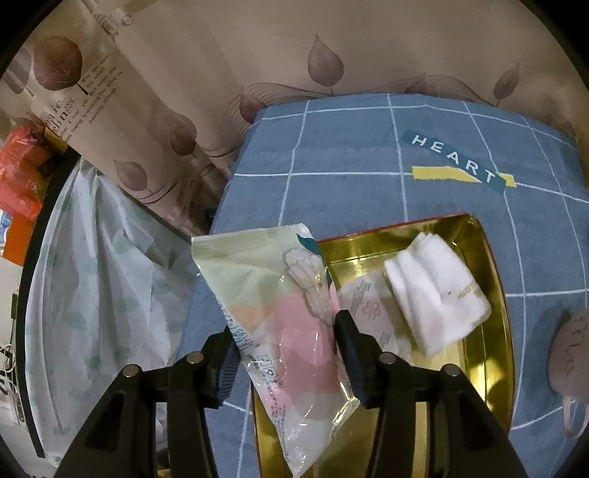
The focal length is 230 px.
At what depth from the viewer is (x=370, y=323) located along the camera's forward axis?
0.161m

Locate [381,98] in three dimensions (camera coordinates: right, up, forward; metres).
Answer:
(0.133, 0.227, 0.252)

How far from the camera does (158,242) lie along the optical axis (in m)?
0.525

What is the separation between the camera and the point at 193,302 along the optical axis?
8.58 inches

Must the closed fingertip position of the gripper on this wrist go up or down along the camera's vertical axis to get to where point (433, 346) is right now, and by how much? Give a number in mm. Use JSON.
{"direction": "down", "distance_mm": 28}

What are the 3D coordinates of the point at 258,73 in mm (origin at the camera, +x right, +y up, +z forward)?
(-50, 283, 269)

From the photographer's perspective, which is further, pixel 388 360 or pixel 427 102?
pixel 427 102

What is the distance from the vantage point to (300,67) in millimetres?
246

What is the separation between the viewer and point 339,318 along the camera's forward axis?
103 mm

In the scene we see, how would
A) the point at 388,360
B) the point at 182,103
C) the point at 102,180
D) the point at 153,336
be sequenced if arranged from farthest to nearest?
the point at 153,336, the point at 102,180, the point at 182,103, the point at 388,360

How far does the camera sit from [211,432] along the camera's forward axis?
0.167 m

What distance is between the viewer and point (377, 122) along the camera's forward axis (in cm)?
24.0

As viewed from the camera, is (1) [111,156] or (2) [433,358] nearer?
(2) [433,358]

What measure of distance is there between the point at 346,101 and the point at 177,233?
56.4 centimetres

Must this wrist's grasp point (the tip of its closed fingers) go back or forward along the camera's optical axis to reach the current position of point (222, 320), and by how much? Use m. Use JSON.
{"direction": "forward", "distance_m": 0.075}

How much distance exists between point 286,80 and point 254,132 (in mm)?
102

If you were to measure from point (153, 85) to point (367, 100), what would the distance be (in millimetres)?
317

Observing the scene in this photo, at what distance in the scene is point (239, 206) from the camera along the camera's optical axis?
0.248m

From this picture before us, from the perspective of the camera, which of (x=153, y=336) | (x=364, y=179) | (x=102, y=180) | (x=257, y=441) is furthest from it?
(x=153, y=336)

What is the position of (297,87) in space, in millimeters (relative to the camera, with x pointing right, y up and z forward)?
(12, 261, 283)

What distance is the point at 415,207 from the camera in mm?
189

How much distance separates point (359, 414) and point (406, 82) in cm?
40.2

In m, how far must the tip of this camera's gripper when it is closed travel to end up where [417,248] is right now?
0.102

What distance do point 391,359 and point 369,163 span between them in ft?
0.690

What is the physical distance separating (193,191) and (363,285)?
488 mm

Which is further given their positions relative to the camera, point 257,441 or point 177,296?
point 177,296

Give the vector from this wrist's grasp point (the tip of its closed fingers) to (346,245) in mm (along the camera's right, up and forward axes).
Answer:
(40, 41, 28)
